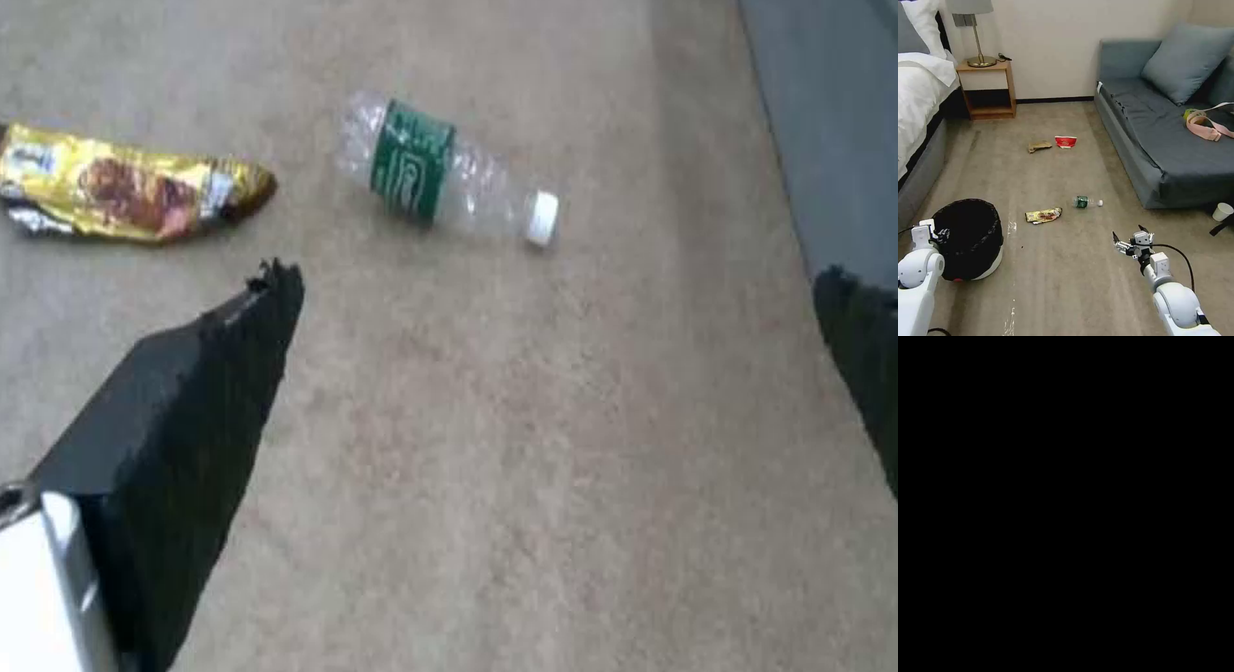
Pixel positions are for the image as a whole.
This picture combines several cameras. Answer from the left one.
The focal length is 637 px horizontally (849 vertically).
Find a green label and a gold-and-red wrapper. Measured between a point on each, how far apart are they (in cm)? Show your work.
Green label: at (439, 171), depth ≈ 48.4 cm
Gold-and-red wrapper: at (119, 190), depth ≈ 48.3 cm
Offset across the image ≈ 24.5 cm
Depth offset = 48.4 − 48.3 = 0.1 cm
Total distance = √(offset across the image² + depth offset²) = √(24.5² + 0.1²) = 24.5 cm
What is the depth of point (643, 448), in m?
0.43
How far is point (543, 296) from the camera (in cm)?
49.7
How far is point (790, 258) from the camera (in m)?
0.57
